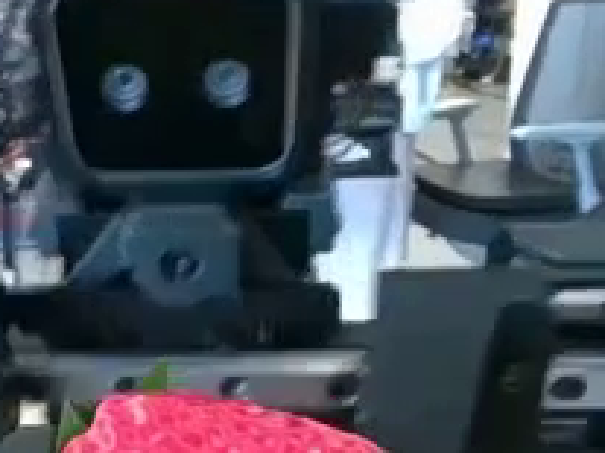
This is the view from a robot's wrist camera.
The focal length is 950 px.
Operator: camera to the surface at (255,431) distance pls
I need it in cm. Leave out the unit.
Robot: 9.0
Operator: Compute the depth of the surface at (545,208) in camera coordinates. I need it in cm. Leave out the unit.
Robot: 256.9
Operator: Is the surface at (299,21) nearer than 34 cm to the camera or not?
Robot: Yes
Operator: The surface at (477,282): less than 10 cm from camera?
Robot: No
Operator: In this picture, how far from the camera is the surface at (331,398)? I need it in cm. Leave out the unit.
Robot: 18.0
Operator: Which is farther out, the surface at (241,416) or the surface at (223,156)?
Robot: surface at (223,156)
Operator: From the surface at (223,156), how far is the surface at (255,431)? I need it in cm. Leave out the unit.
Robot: 9.6
